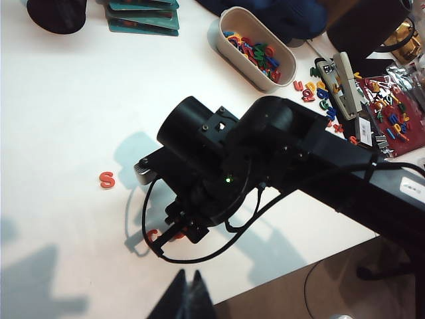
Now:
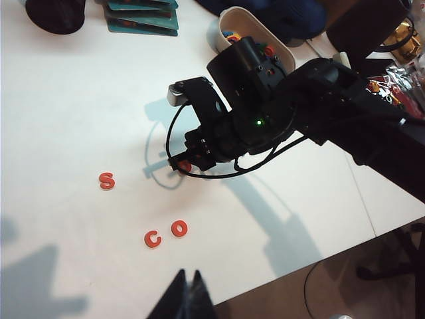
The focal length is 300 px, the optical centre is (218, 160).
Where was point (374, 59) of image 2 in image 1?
[375, 59]
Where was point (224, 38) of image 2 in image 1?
[224, 38]
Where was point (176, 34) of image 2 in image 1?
[177, 34]
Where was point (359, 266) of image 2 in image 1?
[359, 266]
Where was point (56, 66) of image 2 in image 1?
[57, 66]
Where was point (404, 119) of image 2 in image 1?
moved
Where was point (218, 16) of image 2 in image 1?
[218, 16]
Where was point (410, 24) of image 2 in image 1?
[410, 25]
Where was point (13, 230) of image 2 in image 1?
[14, 230]
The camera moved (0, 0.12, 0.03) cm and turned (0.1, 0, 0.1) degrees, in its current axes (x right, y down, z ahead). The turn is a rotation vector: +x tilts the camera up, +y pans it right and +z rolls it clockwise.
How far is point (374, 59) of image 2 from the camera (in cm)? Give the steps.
Match in image 1: (375, 59)
Lens distortion: small
With the camera's turn undone = (375, 59) rotated by (-0.1, 0, -0.1) degrees = (375, 59)
Shift in x = 375 - 374 = 1 px, too small to triangulate
Estimated depth ≈ 84.9 cm
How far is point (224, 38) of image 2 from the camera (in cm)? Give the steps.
Match in image 1: (224, 38)
Lens distortion: small
With the camera's turn undone = (224, 38) rotated by (-0.1, 0, -0.1) degrees = (224, 39)
Shift in y = 39 - 38 = 1 px, too small to triangulate
Estimated depth ≈ 57.4 cm
